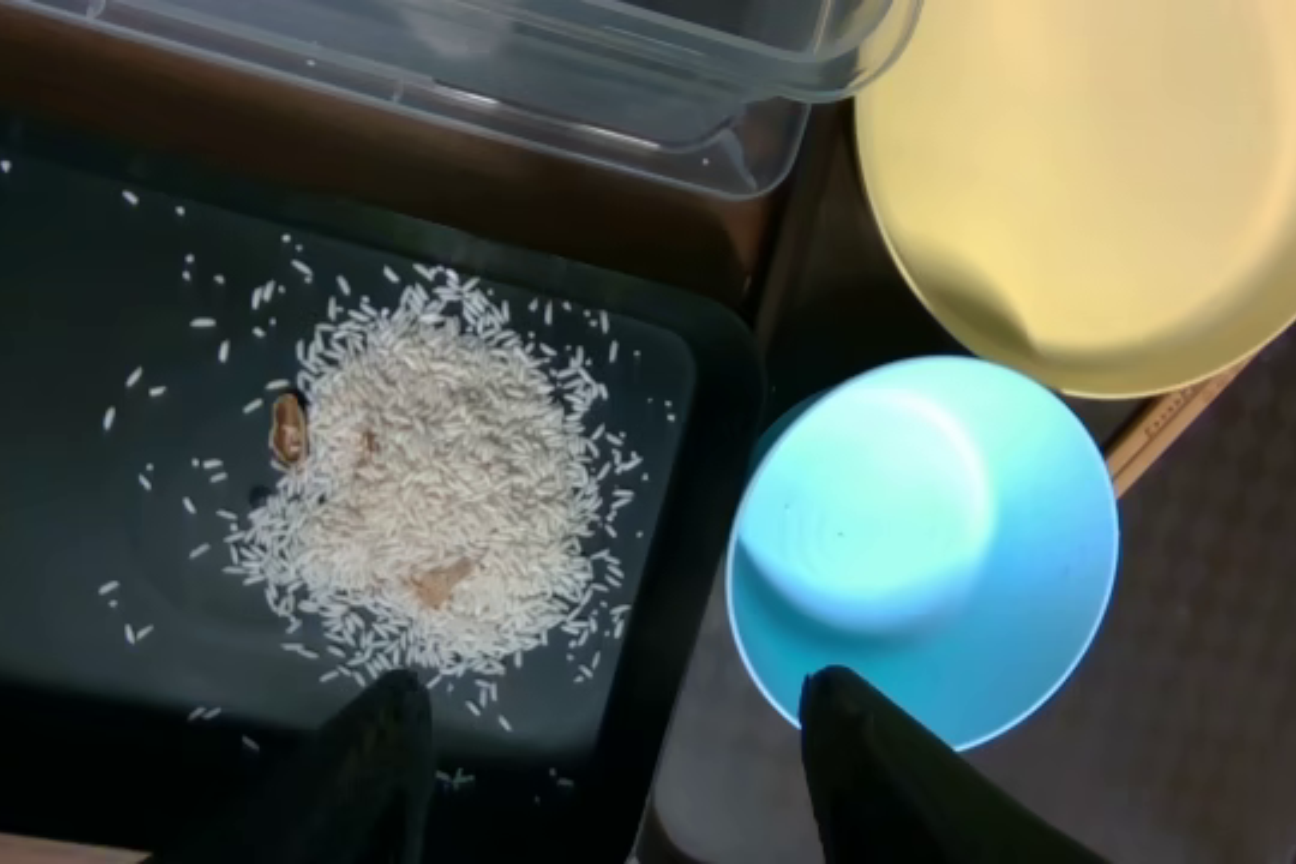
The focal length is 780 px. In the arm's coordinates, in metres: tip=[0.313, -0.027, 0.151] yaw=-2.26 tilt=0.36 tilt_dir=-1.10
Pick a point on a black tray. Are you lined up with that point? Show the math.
Black tray: at (15, 296)
Going straight down, the gripper lands at: (535, 479)
Gap right in the image ≈ -0.150 m
Gap up in the image ≈ 0.056 m
Image right, in the arm's axes = (cos(yaw), sin(yaw)) = (cos(-2.26), sin(-2.26)) = (-0.636, -0.772)
Image up, in the arm's axes = (-sin(yaw), cos(yaw)) = (0.772, -0.636)
Move = gap right · image right + gap up · image up = -0.150 · (-0.636, -0.772) + 0.056 · (0.772, -0.636) = (0.139, 0.080) m
Goal = tip + move = (0.313, -0.027) + (0.139, 0.080) = (0.452, 0.053) m
Distance to move = √(0.139² + 0.080²) = 0.160 m
Lined up (within 0.02 m)? 0.160 ≥ 0.02, so no
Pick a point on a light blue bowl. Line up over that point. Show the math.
Light blue bowl: at (922, 550)
Going straight down, the gripper lands at: (535, 479)
Gap right in the image ≈ 0.134 m
Gap up in the image ≈ -0.027 m
Image right, in the arm's axes = (cos(yaw), sin(yaw)) = (cos(-2.26), sin(-2.26)) = (-0.636, -0.772)
Image up, in the arm's axes = (-sin(yaw), cos(yaw)) = (0.772, -0.636)
Move = gap right · image right + gap up · image up = 0.134 · (-0.636, -0.772) + (-0.027) · (0.772, -0.636) = (-0.106, -0.086) m
Goal = tip + move = (0.313, -0.027) + (-0.106, -0.086) = (0.207, -0.113) m
Distance to move = √((-0.106)² + (-0.086)²) = 0.136 m
Lined up already (within 0.02 m)? 0.136 ≥ 0.02, so no
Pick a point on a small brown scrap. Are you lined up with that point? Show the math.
Small brown scrap: at (286, 435)
Going straight down, the gripper lands at: (535, 479)
Gap right in the image ≈ -0.076 m
Gap up in the image ≈ 0.015 m
Image right, in the arm's axes = (cos(yaw), sin(yaw)) = (cos(-2.26), sin(-2.26)) = (-0.636, -0.772)
Image up, in the arm's axes = (-sin(yaw), cos(yaw)) = (0.772, -0.636)
Move = gap right · image right + gap up · image up = -0.076 · (-0.636, -0.772) + 0.015 · (0.772, -0.636) = (0.060, 0.049) m
Goal = tip + move = (0.313, -0.027) + (0.060, 0.049) = (0.373, 0.022) m
Distance to move = √(0.060² + 0.049²) = 0.077 m
Lined up (within 0.02 m)? 0.077 ≥ 0.02, so no
